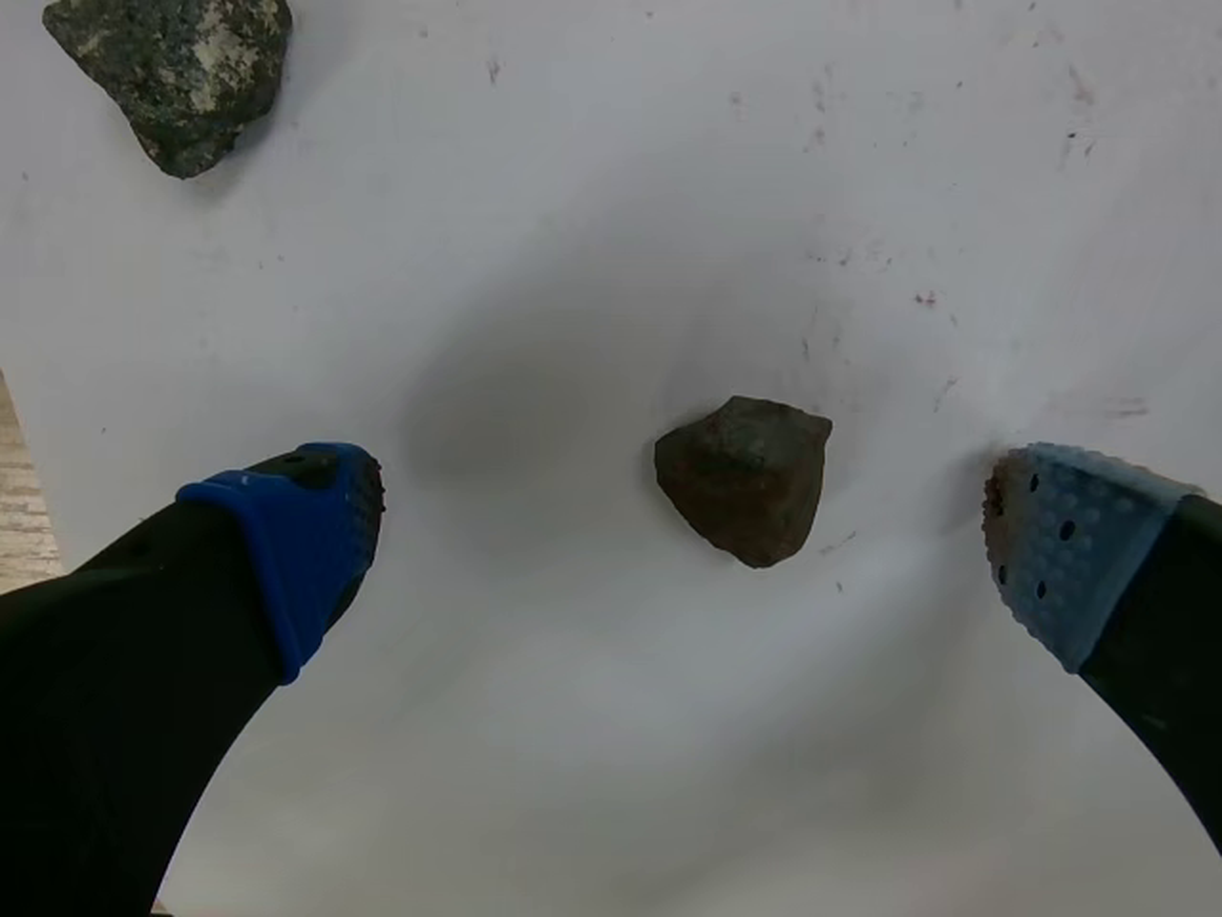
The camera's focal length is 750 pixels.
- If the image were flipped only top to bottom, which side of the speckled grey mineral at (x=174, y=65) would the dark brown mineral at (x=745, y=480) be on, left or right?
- right
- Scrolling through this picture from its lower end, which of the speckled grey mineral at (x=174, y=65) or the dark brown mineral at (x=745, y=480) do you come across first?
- the dark brown mineral
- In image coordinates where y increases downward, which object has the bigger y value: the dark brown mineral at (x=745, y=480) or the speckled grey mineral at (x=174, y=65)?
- the dark brown mineral
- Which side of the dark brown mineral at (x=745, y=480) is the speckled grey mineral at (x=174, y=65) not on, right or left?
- right
